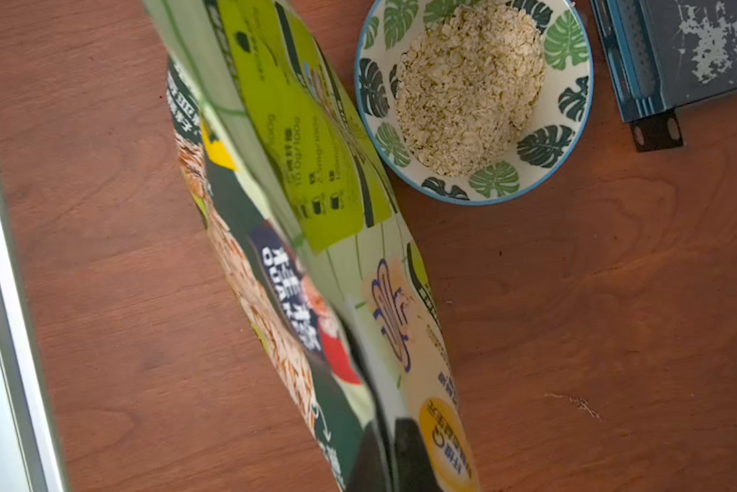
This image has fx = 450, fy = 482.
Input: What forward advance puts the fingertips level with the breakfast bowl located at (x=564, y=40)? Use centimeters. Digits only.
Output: 19.3
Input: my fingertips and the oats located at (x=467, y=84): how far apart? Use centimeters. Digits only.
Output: 21.2
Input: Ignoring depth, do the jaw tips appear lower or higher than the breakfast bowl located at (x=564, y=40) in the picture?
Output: Lower
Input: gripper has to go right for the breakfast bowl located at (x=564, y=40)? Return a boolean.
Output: True
